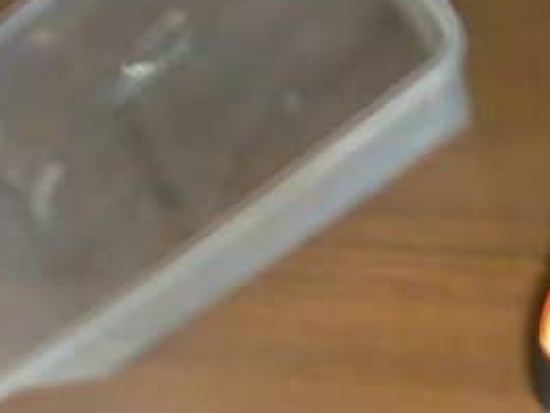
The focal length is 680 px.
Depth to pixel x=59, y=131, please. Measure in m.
0.516 meters
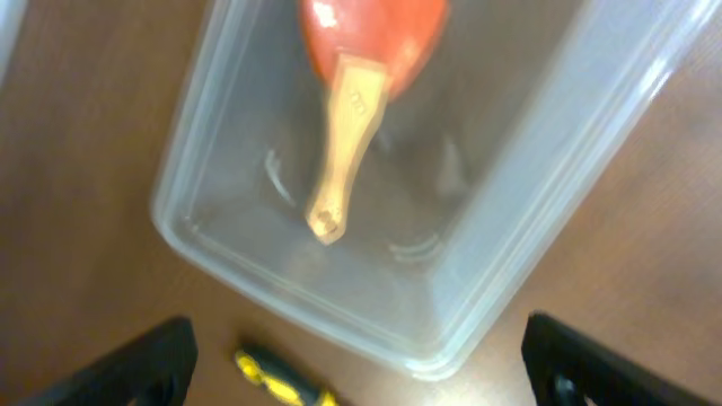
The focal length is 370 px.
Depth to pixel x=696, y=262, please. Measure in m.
0.263 meters
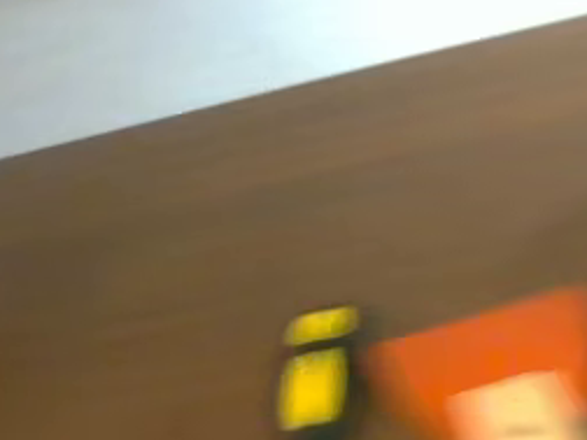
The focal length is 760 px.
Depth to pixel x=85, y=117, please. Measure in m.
0.684 meters
